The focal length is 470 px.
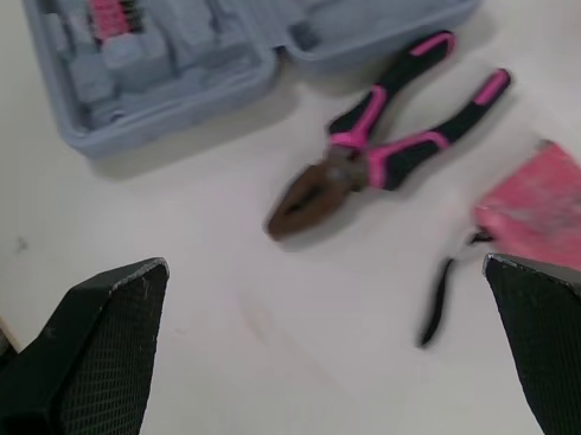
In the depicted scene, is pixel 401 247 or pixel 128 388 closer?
pixel 128 388

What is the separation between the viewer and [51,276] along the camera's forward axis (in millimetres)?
224

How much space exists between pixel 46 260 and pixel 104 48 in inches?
4.82

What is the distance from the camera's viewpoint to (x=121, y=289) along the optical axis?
78 millimetres

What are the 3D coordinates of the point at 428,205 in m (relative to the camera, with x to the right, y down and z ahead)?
(0.069, -0.006, 0.235)

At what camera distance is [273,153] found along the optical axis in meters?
0.250

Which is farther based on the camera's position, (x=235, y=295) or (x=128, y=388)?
(x=235, y=295)

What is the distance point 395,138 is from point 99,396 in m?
0.213

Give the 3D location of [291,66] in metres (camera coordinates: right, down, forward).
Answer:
(0.000, -0.086, 0.271)

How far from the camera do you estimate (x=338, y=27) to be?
0.278m

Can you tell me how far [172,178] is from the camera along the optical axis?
245 mm

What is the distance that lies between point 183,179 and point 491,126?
16.7 centimetres

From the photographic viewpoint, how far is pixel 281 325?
0.215 meters

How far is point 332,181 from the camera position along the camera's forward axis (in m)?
0.229

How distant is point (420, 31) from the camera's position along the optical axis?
26.4cm

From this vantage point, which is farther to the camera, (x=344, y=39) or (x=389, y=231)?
(x=344, y=39)

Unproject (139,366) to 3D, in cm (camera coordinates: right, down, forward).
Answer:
(-2.7, 2.7, 8.2)

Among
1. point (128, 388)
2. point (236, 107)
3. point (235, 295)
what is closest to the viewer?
point (128, 388)

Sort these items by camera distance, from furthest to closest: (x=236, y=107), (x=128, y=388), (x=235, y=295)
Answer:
(x=236, y=107)
(x=235, y=295)
(x=128, y=388)

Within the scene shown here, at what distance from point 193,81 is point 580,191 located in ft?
0.679

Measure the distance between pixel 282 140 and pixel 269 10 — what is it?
0.080 meters

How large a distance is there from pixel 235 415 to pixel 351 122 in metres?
0.151

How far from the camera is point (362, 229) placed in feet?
0.759
